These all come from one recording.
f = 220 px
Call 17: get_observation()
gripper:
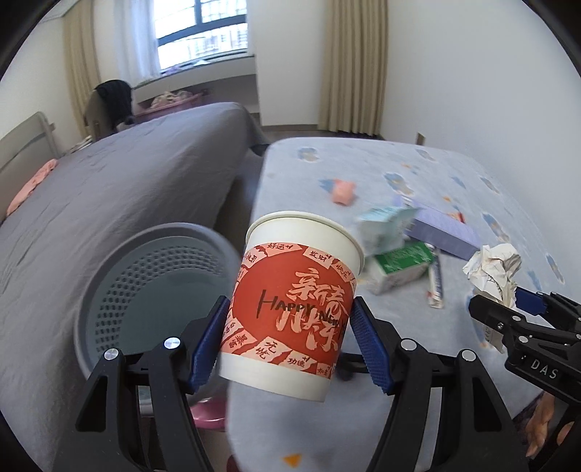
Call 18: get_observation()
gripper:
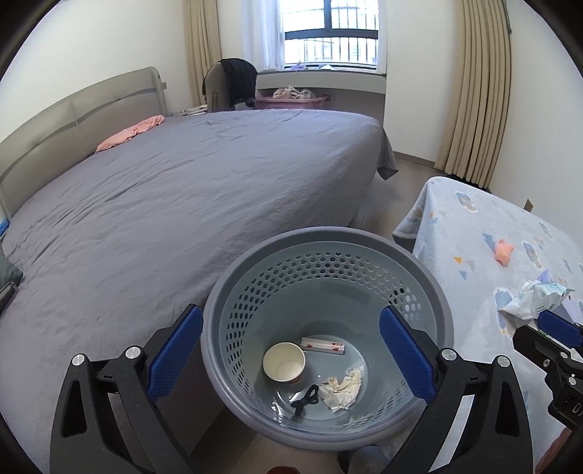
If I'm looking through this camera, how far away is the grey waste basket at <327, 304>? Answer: 38.3 cm
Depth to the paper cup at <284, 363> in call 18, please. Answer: 33.9 cm
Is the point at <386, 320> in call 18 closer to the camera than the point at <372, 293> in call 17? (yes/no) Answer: yes
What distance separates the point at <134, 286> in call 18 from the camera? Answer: 22.5 cm
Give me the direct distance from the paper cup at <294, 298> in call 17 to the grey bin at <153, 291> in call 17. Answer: 36.7 cm
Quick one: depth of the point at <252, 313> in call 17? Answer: 8.4 cm
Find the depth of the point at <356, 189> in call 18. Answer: 70.3 cm
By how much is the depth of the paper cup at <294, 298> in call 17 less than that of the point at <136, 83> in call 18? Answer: 118.8 cm
